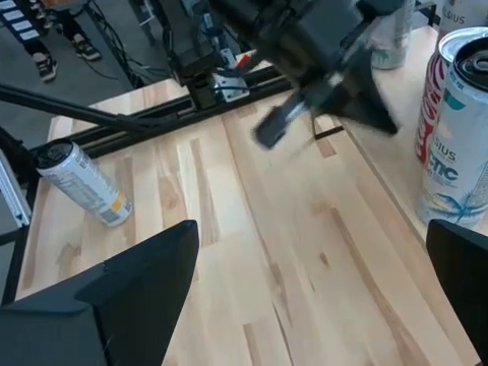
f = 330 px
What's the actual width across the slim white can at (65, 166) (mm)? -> The slim white can at (65, 166): about 56 mm.
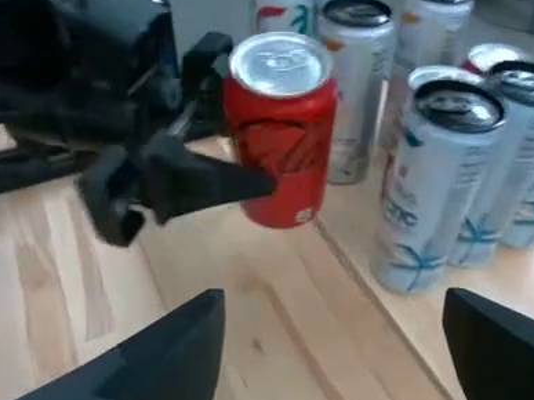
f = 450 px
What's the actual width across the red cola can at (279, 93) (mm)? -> The red cola can at (279, 93): about 59 mm.
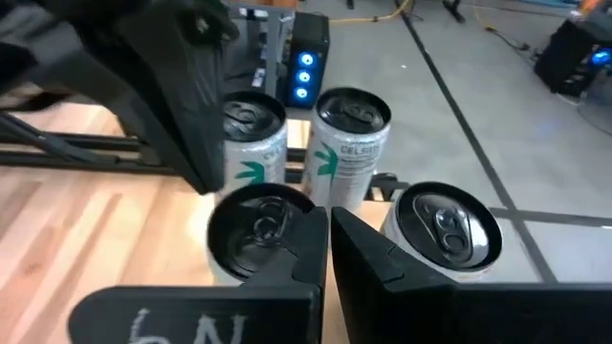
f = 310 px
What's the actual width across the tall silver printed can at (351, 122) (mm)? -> The tall silver printed can at (351, 122): about 51 mm.
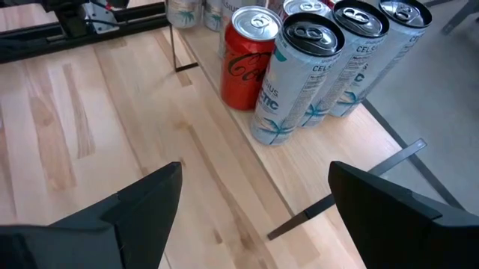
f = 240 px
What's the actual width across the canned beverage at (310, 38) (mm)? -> The canned beverage at (310, 38): about 51 mm.
